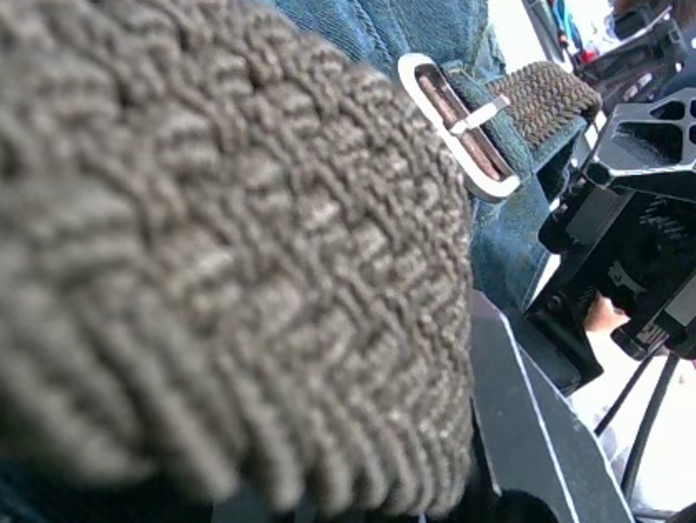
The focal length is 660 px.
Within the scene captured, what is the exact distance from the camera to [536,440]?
0.06m

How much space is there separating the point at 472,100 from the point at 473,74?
3.9cm

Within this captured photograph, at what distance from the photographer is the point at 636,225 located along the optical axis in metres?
0.17

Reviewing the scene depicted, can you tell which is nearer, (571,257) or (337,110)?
(337,110)

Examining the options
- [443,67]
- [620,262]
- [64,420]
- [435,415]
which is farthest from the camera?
[443,67]

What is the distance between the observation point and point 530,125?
223 millimetres

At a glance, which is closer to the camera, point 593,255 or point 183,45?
point 183,45

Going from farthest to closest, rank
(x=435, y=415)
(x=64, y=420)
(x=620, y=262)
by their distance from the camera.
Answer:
1. (x=620, y=262)
2. (x=435, y=415)
3. (x=64, y=420)

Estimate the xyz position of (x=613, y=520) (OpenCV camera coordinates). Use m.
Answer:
(0.024, 0.024, 0.059)

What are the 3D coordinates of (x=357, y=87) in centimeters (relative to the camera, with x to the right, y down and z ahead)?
(0.1, -1.7, 6.7)

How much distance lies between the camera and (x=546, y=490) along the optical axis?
0.06m

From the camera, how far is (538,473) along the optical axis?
0.06 m

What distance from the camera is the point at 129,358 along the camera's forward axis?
4.2 centimetres

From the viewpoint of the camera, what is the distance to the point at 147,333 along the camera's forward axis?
0.141ft

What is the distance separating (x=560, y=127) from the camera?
22.9 centimetres

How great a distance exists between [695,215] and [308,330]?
0.14m

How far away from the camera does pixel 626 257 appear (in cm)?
17.5

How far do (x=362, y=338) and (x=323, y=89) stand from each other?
0.079ft

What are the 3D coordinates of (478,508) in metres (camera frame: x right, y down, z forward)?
(0.012, 0.023, 0.060)

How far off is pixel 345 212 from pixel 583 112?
0.21m

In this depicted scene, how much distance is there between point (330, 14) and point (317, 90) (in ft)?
0.41

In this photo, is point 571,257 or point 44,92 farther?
point 571,257
